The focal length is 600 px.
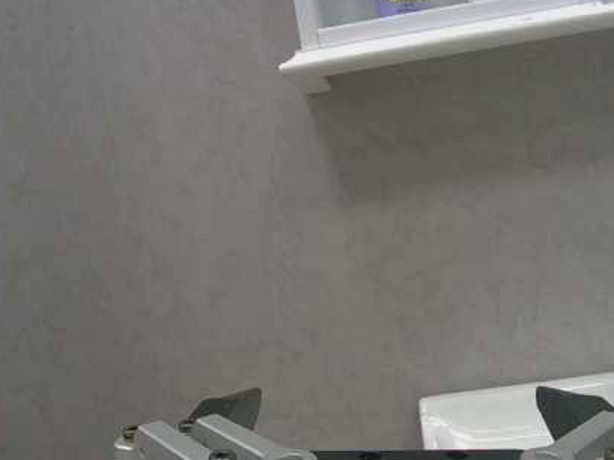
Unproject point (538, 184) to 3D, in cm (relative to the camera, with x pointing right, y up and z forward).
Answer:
(25.3, 5.0, 63.0)

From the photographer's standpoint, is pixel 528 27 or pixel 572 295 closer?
pixel 528 27

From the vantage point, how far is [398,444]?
2.258 ft

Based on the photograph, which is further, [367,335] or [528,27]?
[367,335]

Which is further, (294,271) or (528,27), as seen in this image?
(294,271)

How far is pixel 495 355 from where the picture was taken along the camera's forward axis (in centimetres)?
65.7

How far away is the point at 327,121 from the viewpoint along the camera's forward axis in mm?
662

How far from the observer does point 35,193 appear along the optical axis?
28.57 inches

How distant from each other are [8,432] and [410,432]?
500mm

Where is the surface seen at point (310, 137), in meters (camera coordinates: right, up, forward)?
(0.006, 0.102, 0.667)

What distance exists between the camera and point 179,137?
69.1 centimetres

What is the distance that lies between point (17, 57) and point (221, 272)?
33.1 cm

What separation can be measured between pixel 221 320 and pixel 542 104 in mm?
436

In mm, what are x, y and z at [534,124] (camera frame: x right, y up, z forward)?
(246, 115, 624)

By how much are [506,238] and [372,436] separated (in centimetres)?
28.3

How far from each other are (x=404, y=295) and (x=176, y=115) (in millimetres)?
326

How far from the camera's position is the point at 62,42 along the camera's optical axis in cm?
70.0

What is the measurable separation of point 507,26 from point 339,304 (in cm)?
34.4

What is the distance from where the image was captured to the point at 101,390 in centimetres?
74.0

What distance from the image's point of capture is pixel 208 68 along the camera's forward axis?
2.221 ft

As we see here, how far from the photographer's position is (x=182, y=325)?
0.716m
